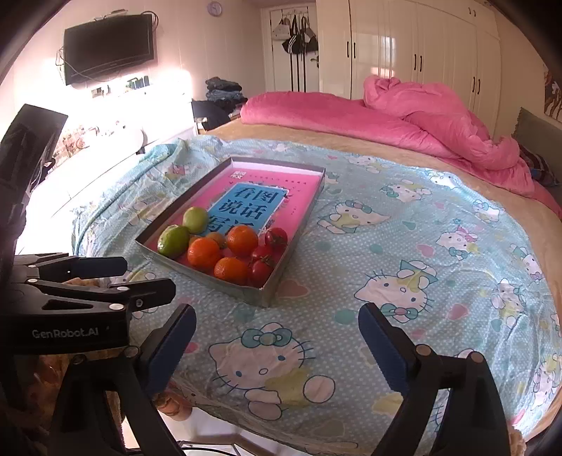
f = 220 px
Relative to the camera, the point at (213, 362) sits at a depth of 19.8cm.
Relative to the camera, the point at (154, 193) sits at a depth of 43.0cm.
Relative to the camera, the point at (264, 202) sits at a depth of 37.2cm.
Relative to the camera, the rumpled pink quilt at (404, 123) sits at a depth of 64.0cm.
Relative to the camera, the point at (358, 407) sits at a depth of 14.8cm.
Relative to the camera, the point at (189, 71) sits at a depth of 143.9cm.
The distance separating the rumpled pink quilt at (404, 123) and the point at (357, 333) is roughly 82.8cm.
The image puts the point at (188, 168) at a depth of 50.5cm.
